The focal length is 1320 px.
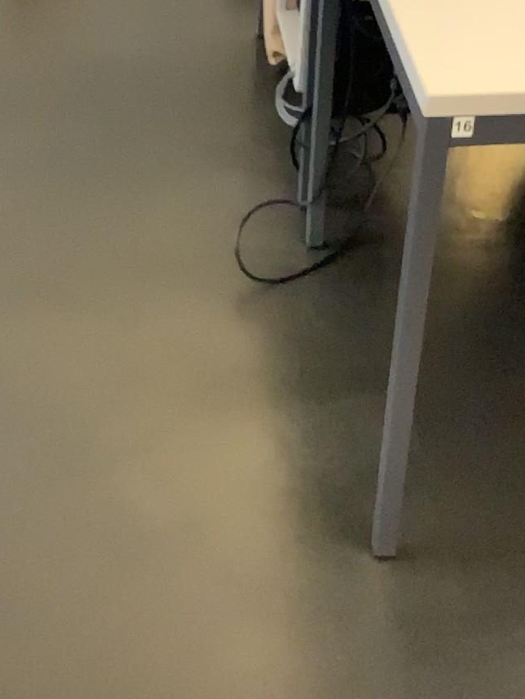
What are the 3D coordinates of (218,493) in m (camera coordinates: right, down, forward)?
(-0.07, 0.21, 1.96)

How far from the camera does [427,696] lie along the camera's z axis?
5.55 feet

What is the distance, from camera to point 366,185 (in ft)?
8.38

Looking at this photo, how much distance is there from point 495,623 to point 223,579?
36cm

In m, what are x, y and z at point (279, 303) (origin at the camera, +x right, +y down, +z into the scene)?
(0.03, -0.08, 2.32)

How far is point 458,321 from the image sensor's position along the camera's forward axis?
2285 millimetres

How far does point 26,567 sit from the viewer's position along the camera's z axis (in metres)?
1.84

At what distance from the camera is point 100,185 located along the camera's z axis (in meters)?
2.61

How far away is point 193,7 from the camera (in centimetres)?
328

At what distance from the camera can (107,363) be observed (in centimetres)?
218

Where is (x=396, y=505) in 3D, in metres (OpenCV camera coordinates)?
(0.19, 0.22, 1.88)

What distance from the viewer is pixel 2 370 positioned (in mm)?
2162

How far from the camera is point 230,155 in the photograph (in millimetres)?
2724
